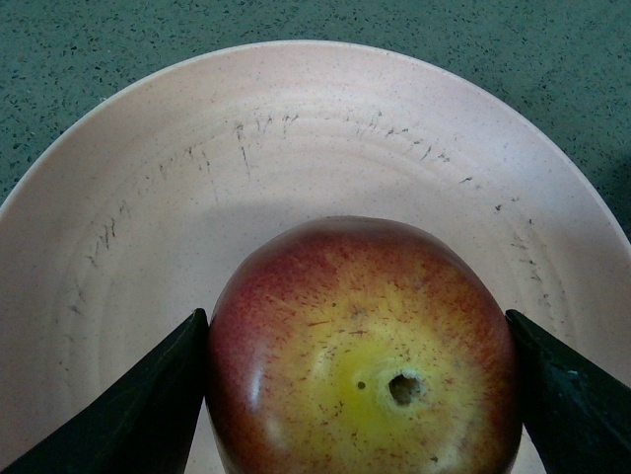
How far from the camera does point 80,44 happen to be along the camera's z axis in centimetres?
19.2

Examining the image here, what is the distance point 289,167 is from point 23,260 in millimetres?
102

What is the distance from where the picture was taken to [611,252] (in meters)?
0.15

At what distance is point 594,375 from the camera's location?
74mm

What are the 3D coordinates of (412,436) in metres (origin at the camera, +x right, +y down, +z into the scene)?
(0.017, 0.034, 0.069)

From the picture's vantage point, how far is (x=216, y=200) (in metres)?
0.16

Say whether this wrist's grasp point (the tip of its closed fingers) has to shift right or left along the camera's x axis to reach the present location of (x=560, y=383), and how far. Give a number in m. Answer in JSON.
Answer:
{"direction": "right", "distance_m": 0.037}

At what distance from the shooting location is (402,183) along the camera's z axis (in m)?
0.17

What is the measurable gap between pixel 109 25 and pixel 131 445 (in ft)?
0.70

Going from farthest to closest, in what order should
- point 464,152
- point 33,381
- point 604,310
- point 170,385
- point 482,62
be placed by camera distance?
point 482,62
point 464,152
point 604,310
point 33,381
point 170,385

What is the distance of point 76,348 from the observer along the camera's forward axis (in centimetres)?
13.0

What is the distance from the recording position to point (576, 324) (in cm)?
14.8

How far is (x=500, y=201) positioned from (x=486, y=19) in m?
0.14

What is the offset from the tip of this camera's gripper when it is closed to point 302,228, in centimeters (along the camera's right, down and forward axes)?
(-1.2, -2.5, -1.1)

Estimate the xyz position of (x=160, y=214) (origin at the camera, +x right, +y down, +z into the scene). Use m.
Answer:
(-0.061, -0.011, 0.154)

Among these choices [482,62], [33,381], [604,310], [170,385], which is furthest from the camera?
[482,62]

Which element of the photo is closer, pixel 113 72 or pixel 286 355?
pixel 286 355

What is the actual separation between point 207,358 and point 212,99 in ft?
0.39

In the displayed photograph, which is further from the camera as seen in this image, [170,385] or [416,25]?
[416,25]

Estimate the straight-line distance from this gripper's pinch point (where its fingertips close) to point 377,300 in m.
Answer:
0.03

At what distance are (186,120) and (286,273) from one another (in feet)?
0.36

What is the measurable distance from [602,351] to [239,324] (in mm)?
136

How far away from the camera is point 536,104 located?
0.21 metres

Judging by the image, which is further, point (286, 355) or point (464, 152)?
point (464, 152)

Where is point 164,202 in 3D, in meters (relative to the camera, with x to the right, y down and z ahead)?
(-0.060, -0.016, 0.156)

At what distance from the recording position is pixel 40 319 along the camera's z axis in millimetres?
127

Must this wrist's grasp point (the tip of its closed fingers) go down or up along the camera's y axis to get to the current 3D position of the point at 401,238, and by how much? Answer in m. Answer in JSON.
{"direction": "up", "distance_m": 0.022}
